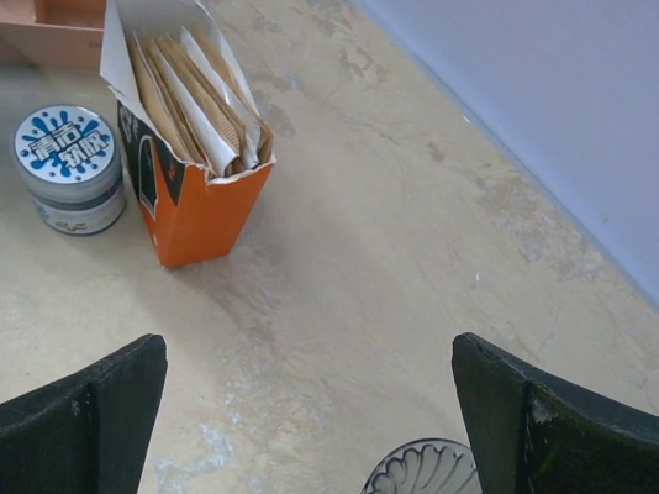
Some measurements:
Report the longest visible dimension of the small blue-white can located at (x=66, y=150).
I make the small blue-white can located at (x=66, y=150) about 8.8 cm.
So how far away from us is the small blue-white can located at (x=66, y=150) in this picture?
Roughly 30.9 cm.
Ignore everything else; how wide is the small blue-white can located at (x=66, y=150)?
Approximately 5.9 cm.
